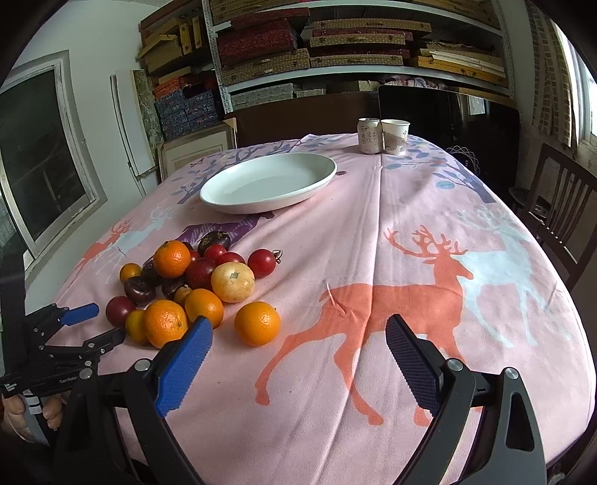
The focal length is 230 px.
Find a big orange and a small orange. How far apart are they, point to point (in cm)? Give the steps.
Big orange: at (166, 324), depth: about 16.9 cm
Small orange: at (258, 319), depth: about 17.1 cm
Gap across the image: about 8.4 cm
Depth gap = 17.1 - 16.9 = 0.2 cm
Distance = sqrt(gap across the image^2 + depth gap^2) = sqrt(8.4^2 + 0.2^2) = 8.4 cm
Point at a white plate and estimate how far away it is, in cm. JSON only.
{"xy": [270, 182], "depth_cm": 44.7}
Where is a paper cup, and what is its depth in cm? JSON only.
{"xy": [394, 128], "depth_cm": 45.7}
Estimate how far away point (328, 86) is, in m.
1.15
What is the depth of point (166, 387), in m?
0.06
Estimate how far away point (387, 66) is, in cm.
91.2
